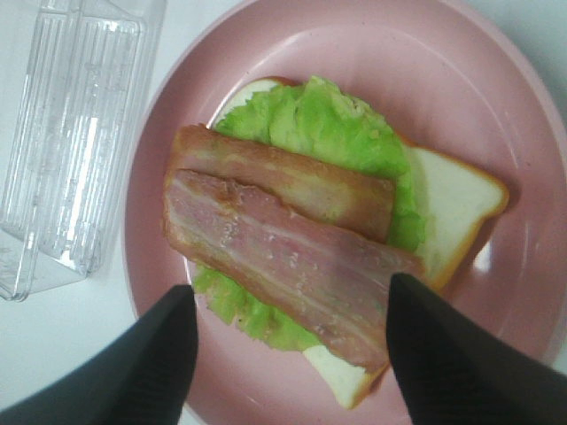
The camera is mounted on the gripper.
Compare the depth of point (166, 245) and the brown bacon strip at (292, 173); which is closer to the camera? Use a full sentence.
For point (166, 245) versus the brown bacon strip at (292, 173), closer to the camera is the brown bacon strip at (292, 173).

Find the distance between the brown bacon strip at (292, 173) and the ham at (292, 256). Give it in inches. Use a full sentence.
distance from the brown bacon strip at (292, 173) to the ham at (292, 256) is roughly 1.4 in

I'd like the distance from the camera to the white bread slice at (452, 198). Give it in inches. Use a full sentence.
From where the picture was taken, the white bread slice at (452, 198) is about 6.5 in away.

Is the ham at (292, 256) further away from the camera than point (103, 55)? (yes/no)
no

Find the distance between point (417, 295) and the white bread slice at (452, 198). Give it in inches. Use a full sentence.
The estimated distance from the white bread slice at (452, 198) to point (417, 295) is 2.8 in.

